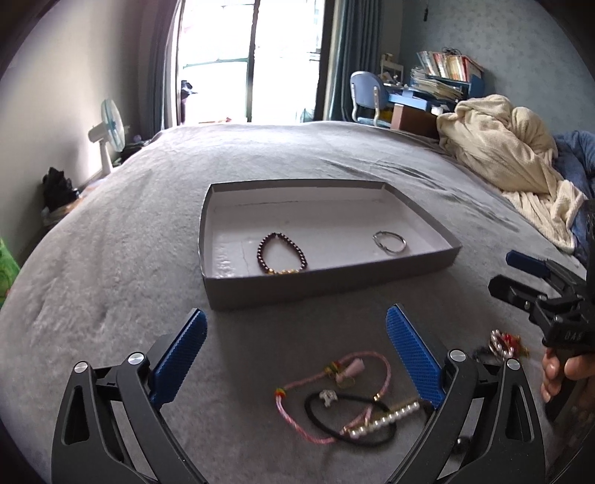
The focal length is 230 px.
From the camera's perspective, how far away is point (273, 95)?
7.380ft

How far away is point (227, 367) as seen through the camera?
0.446ft

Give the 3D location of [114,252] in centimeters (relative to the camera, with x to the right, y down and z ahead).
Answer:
(-21.7, 0.8, 20.7)

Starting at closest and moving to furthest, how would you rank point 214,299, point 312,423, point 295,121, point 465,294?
point 312,423 < point 214,299 < point 465,294 < point 295,121

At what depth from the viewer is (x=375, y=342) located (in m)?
0.164

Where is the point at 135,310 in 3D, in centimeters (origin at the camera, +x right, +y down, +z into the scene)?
(-14.1, 5.6, 15.7)

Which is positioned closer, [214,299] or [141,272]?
[214,299]

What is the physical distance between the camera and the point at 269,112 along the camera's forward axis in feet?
7.813

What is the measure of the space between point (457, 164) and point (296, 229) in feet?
3.474

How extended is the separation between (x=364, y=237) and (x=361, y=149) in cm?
52.3

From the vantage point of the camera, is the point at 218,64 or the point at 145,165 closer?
the point at 145,165

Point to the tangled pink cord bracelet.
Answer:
(350, 371)

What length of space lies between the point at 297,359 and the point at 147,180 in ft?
1.441

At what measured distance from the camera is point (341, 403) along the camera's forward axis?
122 millimetres

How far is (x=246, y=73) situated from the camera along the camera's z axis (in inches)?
78.77

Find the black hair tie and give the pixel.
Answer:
(349,420)

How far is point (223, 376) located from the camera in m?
0.130

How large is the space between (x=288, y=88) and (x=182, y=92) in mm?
1273

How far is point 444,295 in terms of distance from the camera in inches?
8.34
